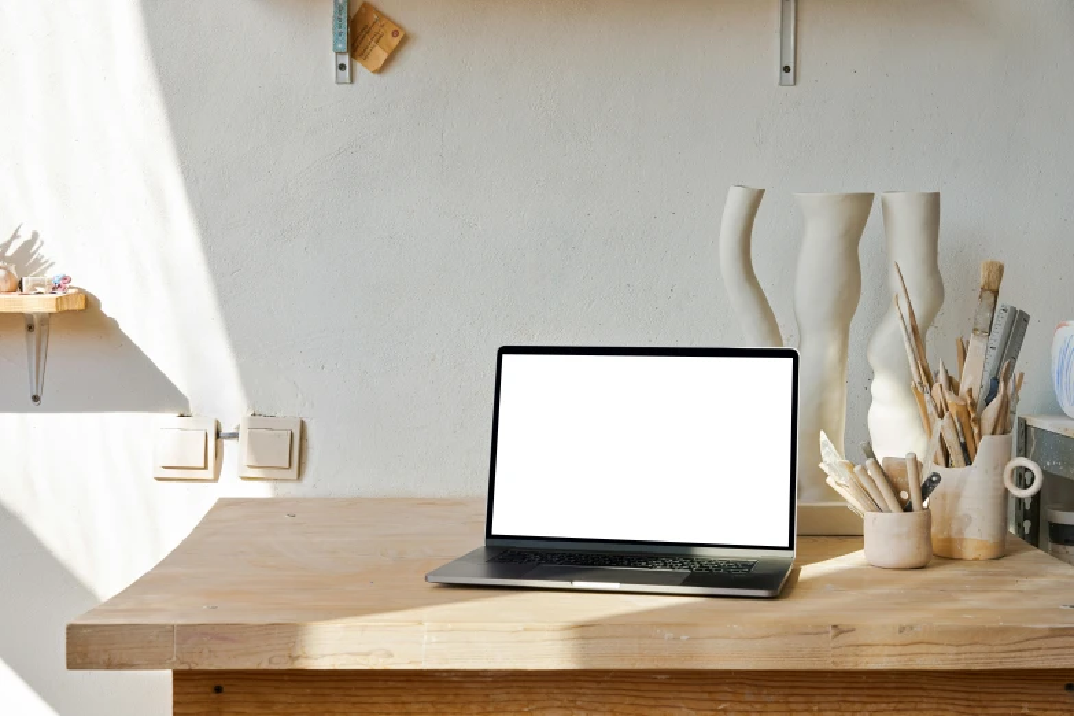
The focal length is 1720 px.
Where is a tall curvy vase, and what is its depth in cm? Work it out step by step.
Pixel: (825, 323)
Edge pixels: (814, 501), (836, 194)
Size in the image = sqrt((836 - 814)**2 + (501 - 194)**2) = 308 px
True size ~ 37.8 cm
Depth = focal length * true size / size in the image = 1720 * 37.8 / 308 = 211.1 cm
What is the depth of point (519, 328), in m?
2.305
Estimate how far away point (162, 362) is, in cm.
230.8
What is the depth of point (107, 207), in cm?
229.0
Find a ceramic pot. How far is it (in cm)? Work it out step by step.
Pixel: (888, 335)
Edge pixels: (890, 456), (918, 192)
Size in the image = sqrt((918 - 890)**2 + (456 - 192)**2) = 265 px
True size ~ 32.4 cm
Depth = focal length * true size / size in the image = 1720 * 32.4 / 265 = 210.3 cm
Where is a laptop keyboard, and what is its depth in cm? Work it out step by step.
Pixel: (623, 561)
Edge pixels: (491, 558), (752, 567)
Size in the image = sqrt((752 - 491)**2 + (567 - 558)**2) = 261 px
True size ~ 28.3 cm
Depth = focal length * true size / size in the image = 1720 * 28.3 / 261 = 186.5 cm
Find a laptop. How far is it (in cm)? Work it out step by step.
Pixel: (639, 472)
Edge pixels: (488, 491), (796, 447)
Size in the image = sqrt((796 - 488)**2 + (491 - 447)**2) = 311 px
True size ~ 35.2 cm
Depth = focal length * true size / size in the image = 1720 * 35.2 / 311 = 194.7 cm
